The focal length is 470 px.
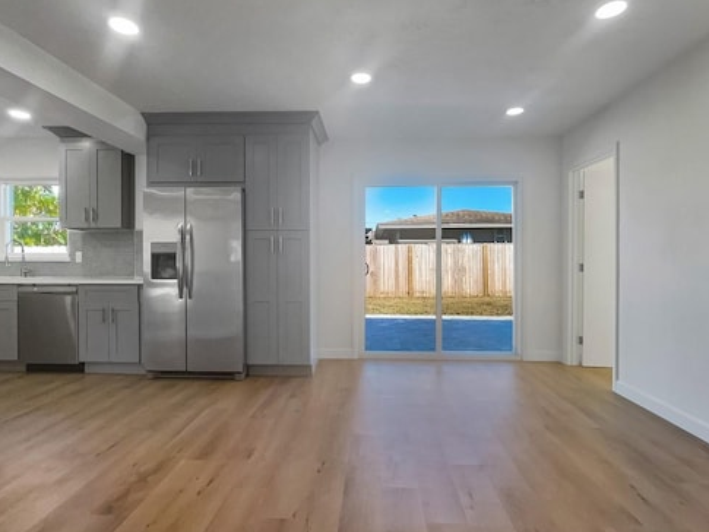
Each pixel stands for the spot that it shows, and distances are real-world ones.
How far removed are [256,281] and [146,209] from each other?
124 centimetres

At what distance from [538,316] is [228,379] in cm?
343

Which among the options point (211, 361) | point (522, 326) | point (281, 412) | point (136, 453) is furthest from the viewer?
point (522, 326)

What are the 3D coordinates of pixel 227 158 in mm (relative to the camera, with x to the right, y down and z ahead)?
(-1240, -1036, 4570)

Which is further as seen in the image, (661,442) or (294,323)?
(294,323)

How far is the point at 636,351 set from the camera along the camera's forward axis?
3.65 m

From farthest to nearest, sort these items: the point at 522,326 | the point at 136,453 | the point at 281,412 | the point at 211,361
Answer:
1. the point at 522,326
2. the point at 211,361
3. the point at 281,412
4. the point at 136,453

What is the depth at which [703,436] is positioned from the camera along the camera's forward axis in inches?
111

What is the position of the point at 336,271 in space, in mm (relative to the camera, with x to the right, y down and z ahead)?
(-204, 67, 5341)

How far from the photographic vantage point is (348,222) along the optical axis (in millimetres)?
5368

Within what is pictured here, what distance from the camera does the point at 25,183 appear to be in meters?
5.38

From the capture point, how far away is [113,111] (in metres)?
3.98

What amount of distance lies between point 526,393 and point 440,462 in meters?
1.72

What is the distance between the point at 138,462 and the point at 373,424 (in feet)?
4.71

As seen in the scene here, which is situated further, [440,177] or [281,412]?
[440,177]

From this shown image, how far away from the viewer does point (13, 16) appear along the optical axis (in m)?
2.67

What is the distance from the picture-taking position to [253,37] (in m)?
2.93

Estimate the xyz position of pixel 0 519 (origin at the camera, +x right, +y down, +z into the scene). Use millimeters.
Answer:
(-1459, 1047, 1846)

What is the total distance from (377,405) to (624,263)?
232 centimetres

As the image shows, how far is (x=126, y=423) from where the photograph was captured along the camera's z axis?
10.1ft

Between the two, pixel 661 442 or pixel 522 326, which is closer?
pixel 661 442

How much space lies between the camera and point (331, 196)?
5.41 m

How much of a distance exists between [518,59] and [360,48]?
1092mm
